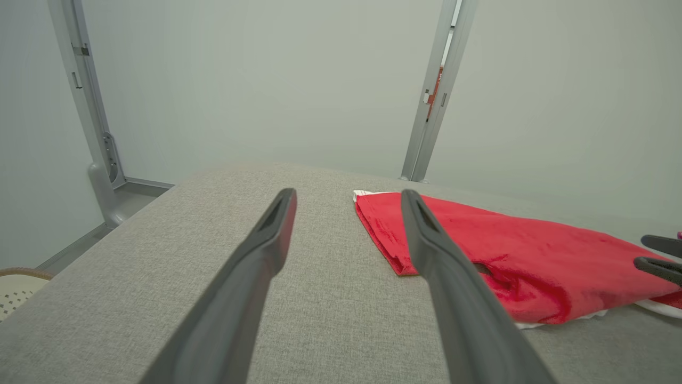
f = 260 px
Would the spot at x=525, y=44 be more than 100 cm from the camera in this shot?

no

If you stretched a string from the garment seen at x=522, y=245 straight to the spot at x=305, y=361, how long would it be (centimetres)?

approx. 25.1 cm

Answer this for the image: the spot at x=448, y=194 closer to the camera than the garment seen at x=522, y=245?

no

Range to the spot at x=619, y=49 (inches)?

approx. 24.0 in

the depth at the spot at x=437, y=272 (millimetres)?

approx. 75 mm

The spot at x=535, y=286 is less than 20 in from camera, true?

yes

